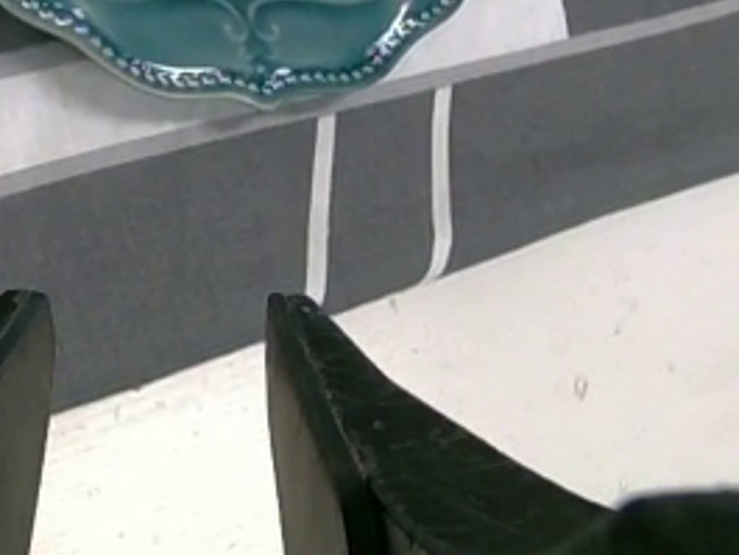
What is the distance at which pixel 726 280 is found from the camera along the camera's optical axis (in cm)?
46.1

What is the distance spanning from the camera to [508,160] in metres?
0.38

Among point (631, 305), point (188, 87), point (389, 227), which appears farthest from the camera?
point (631, 305)

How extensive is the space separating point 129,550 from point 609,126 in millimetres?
225

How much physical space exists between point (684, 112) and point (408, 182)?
0.13m

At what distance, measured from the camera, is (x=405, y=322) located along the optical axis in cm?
37.2

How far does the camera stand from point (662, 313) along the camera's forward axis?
0.44m

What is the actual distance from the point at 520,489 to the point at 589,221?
0.33 m

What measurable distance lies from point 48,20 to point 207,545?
0.17m

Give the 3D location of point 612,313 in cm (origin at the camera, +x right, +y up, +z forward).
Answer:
(8.8, -1.3, 42.6)

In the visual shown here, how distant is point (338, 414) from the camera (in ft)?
0.33

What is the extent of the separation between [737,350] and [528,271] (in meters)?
0.12

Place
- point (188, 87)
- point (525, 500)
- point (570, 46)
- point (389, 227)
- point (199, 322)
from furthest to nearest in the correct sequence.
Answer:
point (570, 46) > point (389, 227) > point (199, 322) > point (188, 87) > point (525, 500)

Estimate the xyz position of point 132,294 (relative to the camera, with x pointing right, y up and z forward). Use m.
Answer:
(-0.068, -0.005, 0.307)

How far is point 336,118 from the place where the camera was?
1.124 ft

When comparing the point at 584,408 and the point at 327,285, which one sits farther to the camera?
the point at 584,408

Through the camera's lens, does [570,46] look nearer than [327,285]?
No

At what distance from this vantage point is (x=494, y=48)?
37.8 cm

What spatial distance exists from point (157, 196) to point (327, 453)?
22.8 centimetres

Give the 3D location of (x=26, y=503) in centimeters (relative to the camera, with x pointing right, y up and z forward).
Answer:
(-4.2, -2.8, 13.0)

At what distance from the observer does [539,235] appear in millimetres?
393

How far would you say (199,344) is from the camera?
0.32 meters

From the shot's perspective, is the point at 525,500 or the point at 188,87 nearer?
the point at 525,500
